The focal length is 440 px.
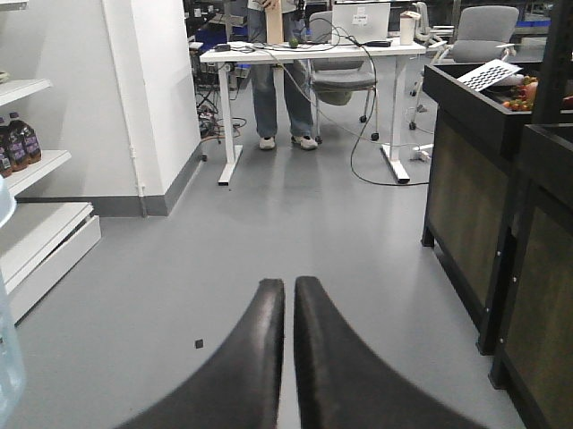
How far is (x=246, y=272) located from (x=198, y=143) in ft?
4.75

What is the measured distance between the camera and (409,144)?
321.7 centimetres

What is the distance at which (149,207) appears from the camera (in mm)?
2316

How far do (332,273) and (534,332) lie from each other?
0.84 metres

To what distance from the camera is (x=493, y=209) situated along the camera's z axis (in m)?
1.28

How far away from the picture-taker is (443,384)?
50.35 inches

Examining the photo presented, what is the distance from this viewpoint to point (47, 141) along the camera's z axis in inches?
85.60

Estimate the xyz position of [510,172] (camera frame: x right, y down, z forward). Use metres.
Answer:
(0.579, -0.071, 1.143)

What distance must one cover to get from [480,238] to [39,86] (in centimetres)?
173.7

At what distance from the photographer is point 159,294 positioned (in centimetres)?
170.1

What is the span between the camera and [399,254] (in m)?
1.91

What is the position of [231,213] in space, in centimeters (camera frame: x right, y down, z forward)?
(-27.7, 6.7, 231.2)

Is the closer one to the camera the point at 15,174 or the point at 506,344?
the point at 506,344

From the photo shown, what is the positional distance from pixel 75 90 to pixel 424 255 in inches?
68.34

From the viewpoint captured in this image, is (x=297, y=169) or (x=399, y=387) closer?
(x=399, y=387)

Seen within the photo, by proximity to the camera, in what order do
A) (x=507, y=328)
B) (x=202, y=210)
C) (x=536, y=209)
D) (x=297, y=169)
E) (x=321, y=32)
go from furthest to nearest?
(x=297, y=169)
(x=321, y=32)
(x=202, y=210)
(x=507, y=328)
(x=536, y=209)

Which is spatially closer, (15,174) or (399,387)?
(399,387)

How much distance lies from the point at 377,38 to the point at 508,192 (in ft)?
5.39

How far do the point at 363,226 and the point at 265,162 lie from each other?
105.8 centimetres

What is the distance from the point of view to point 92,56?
2.00 meters

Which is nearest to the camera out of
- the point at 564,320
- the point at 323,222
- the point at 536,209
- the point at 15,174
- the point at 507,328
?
the point at 564,320

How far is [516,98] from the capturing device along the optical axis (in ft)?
4.51

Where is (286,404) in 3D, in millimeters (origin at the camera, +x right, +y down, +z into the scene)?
(4, 551, 1203)
